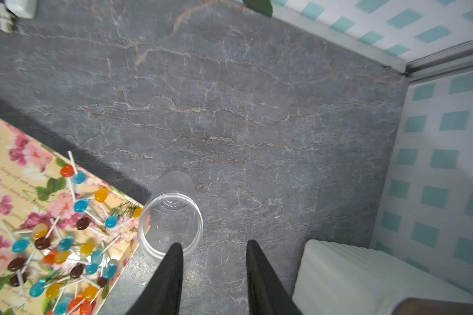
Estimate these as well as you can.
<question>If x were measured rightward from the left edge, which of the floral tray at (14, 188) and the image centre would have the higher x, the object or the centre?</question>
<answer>The centre.</answer>
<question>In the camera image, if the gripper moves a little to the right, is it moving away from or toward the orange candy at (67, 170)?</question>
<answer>Away from.</answer>
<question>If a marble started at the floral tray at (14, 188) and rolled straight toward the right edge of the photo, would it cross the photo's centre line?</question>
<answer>Yes.</answer>
